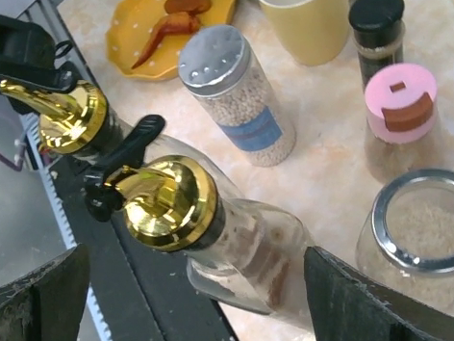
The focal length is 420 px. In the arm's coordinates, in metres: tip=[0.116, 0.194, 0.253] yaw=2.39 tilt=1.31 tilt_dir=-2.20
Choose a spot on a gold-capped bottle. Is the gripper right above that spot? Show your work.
Gold-capped bottle: at (169, 205)
Spot straight below the gripper: (196, 255)
Offset right in the picture ≈ -0.002 m
Offset up in the picture ≈ 0.013 m
Picture right, in the arm's axes = (cos(yaw), sin(yaw)) = (cos(2.39), sin(2.39)) = (-0.731, 0.683)
Picture up, in the arm's axes = (-sin(yaw), cos(yaw)) = (-0.683, -0.731)
Move = offset right × picture right + offset up × picture up = -0.002 × (-0.731, 0.683) + 0.013 × (-0.683, -0.731) = (-0.007, -0.011) m
Goal = tip + move = (0.116, 0.194) + (-0.007, -0.011) = (0.109, 0.183) m
Length of the move = √((-0.007)² + (-0.011)²) = 0.013 m
Lined up (within 0.02 m)? 0.013 < 0.02, so yes
